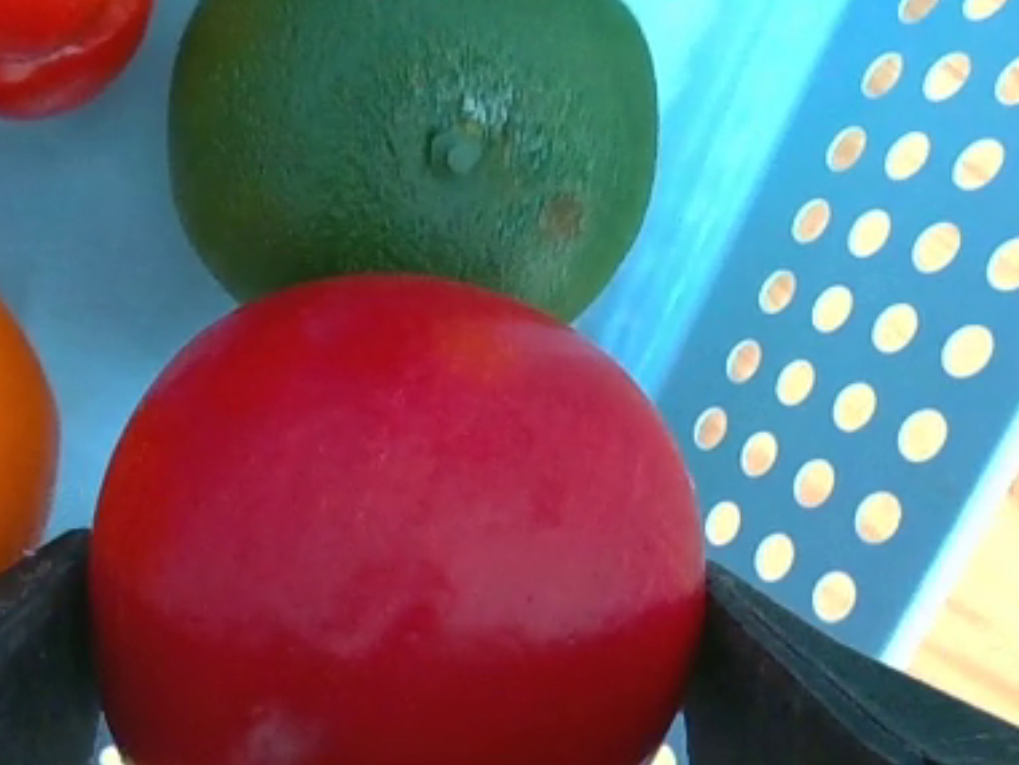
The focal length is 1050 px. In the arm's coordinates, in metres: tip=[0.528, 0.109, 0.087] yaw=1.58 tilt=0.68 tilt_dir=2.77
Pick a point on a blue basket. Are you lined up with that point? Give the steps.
Blue basket: pixel (939, 14)
Going straight down, the gripper lands at: (394, 572)
Error right in the picture ≈ 0.111 m
Error up in the picture ≈ 0.086 m
Picture right, in the arm's axes = (cos(yaw), sin(yaw)) = (cos(1.58), sin(1.58)) = (-0.009, 1.000)
Picture up, in the arm's axes = (-sin(yaw), cos(yaw)) = (-1.000, -0.009)
Move = error right × picture right + error up × picture up = 0.111 × (-0.009, 1.000) + 0.086 × (-1.000, -0.009) = (-0.087, 0.110) m
Target = tip + move = (0.528, 0.109) + (-0.087, 0.110) = (0.441, 0.219) m
Distance to move = √((-0.087)² + 0.110²) = 0.140 m
Lined up (within 0.02 m)? 0.140 ≥ 0.02, so no
